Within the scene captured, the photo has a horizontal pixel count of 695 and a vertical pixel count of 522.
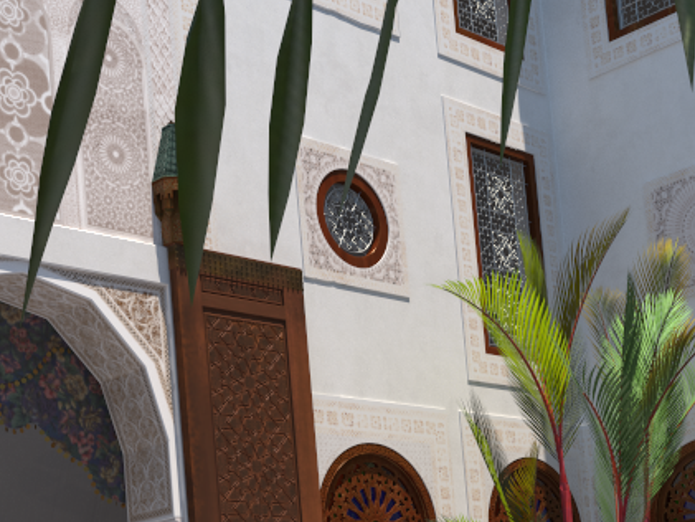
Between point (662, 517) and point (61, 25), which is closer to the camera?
point (61, 25)

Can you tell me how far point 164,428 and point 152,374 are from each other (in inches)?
7.3

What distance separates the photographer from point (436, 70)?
21.1ft

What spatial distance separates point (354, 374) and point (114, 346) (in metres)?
1.05

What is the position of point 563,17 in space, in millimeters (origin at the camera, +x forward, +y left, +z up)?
(7007, -1007, 1101)

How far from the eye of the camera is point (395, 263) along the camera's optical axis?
19.5ft

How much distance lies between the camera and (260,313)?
5.26 m

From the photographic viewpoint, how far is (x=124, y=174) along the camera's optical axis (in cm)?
510

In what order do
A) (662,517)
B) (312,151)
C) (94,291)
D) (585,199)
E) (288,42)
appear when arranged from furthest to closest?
(585,199) → (662,517) → (312,151) → (94,291) → (288,42)

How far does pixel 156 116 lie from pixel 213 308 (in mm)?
686

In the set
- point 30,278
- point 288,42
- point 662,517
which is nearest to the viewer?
point 30,278

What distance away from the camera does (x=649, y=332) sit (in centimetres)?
549

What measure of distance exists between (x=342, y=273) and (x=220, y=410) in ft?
3.03

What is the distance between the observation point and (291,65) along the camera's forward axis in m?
1.18

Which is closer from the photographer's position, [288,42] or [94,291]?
[288,42]

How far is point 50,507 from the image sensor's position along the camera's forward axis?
23.6 feet

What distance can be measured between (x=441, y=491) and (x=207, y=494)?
1244 mm

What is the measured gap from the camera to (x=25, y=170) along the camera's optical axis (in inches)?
190

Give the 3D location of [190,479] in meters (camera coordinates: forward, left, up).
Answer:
(4.85, 0.53, -0.72)

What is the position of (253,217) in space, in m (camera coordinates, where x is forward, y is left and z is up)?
(5.46, 0.34, 0.15)

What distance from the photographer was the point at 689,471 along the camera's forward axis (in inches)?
240

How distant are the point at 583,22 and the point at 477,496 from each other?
2.32m

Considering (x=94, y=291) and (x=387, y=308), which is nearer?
(x=94, y=291)
